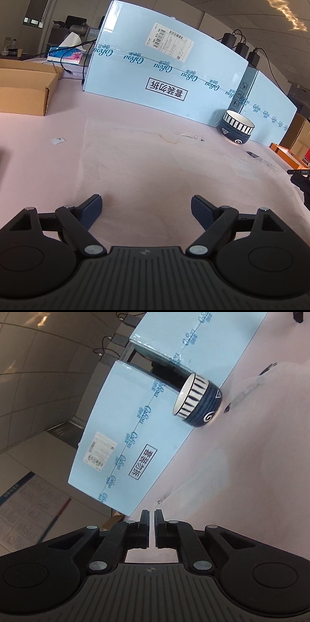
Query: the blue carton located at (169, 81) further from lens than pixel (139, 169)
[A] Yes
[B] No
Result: A
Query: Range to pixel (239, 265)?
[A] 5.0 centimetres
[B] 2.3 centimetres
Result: A
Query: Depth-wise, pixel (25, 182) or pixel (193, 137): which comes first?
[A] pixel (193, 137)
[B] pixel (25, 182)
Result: B
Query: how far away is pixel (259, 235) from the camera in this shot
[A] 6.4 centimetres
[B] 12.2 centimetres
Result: A
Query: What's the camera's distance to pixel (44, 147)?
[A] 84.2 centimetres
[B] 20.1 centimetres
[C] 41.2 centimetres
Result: B
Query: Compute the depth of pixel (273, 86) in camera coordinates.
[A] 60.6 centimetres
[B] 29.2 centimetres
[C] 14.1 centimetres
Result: A
